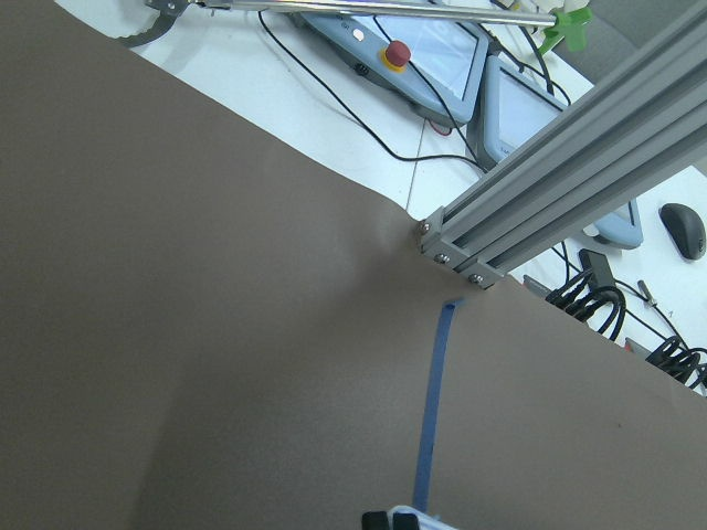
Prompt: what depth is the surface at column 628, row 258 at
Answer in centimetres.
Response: approximately 75.4 cm

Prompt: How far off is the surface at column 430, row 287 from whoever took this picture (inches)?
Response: approximately 14.5 in

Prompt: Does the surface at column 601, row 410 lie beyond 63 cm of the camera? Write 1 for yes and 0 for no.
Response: 0

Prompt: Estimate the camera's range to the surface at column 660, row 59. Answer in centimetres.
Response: approximately 24.3 cm

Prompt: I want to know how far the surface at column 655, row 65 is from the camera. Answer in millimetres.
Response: approximately 246 mm

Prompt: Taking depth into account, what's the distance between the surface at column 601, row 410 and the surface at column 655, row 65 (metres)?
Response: approximately 0.271 m

